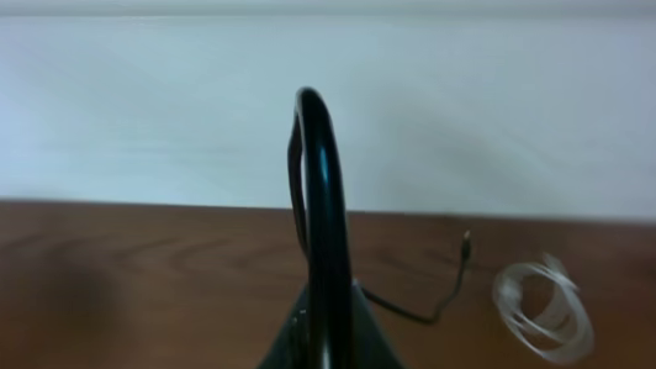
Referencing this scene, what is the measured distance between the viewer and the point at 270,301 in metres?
0.596

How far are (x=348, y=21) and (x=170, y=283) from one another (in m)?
0.464

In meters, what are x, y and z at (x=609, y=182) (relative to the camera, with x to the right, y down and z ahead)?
(0.418, -0.004, 0.596)

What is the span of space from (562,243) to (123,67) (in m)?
0.683

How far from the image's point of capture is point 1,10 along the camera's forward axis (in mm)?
433

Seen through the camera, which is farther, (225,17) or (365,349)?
(225,17)

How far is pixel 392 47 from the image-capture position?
44.5 cm

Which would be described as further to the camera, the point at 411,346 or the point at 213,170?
the point at 213,170

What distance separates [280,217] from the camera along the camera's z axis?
68.6 centimetres

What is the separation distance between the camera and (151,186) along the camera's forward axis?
0.649 metres

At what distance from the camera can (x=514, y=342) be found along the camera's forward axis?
547 millimetres

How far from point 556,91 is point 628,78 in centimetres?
7.5

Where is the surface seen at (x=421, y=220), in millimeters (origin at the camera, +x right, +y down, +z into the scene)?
(155, 59, 673)

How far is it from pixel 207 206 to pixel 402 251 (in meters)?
0.341

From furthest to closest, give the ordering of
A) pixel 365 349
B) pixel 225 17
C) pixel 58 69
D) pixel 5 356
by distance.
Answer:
1. pixel 5 356
2. pixel 58 69
3. pixel 225 17
4. pixel 365 349

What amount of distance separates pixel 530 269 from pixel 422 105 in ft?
1.040

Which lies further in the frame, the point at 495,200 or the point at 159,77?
the point at 495,200

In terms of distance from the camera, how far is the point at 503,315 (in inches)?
22.49

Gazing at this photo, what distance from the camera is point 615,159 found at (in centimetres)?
55.9

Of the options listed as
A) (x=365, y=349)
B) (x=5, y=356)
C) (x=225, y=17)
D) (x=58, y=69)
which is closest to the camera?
(x=365, y=349)

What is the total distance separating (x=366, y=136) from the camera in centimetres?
54.6

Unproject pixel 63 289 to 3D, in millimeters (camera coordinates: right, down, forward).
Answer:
(-414, 164, 617)

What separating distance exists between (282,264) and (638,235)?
569mm
